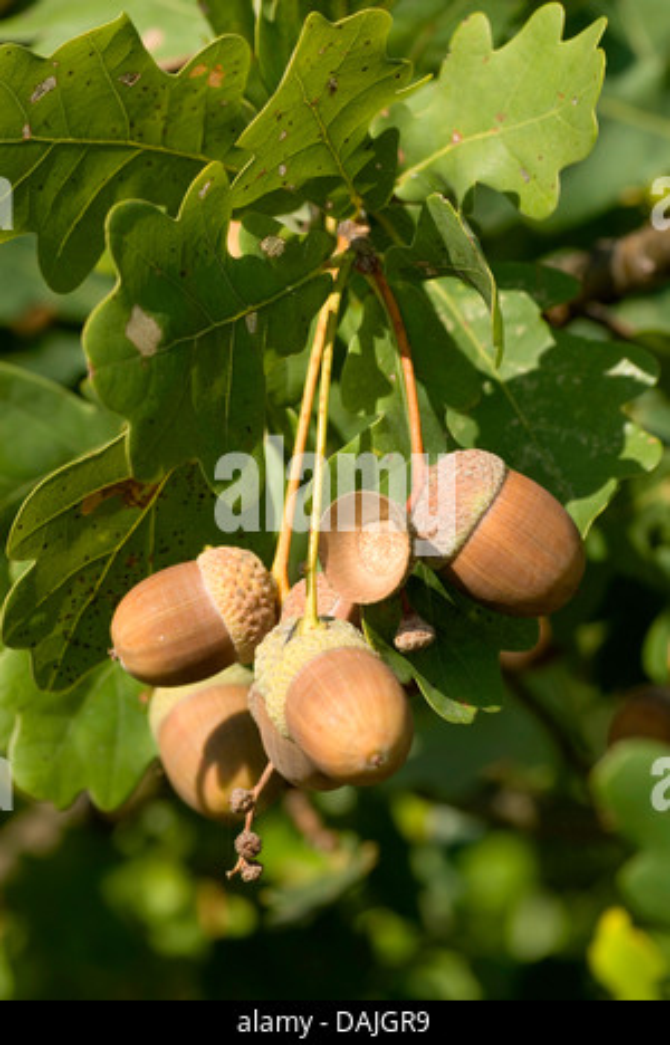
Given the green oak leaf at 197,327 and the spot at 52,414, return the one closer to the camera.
green oak leaf at 197,327
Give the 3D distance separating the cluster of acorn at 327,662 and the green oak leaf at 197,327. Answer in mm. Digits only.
54
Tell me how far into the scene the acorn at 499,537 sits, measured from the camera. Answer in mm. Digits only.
319
